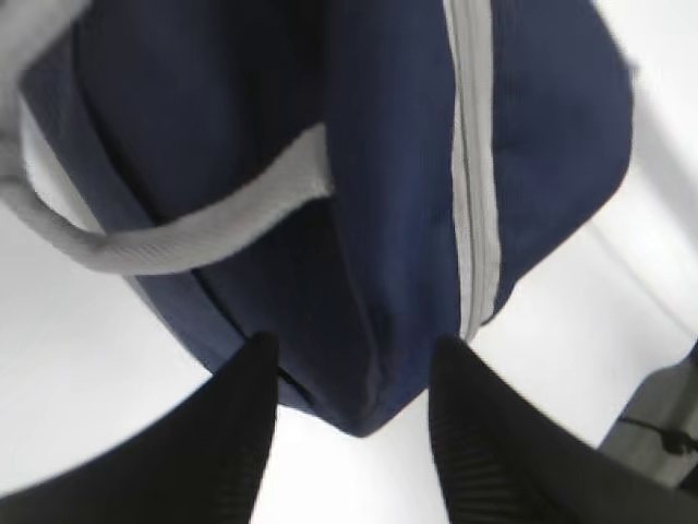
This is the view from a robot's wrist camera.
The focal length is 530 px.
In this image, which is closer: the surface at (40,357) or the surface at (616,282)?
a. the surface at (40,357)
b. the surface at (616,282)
a
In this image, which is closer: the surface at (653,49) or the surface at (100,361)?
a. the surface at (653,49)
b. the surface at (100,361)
b
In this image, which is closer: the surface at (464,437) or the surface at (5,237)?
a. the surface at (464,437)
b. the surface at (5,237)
a
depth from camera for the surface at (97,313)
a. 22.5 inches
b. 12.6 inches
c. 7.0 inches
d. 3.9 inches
b
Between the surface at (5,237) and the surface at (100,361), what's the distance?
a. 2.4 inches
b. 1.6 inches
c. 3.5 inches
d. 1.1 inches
c
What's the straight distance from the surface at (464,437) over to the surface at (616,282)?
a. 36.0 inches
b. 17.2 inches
b
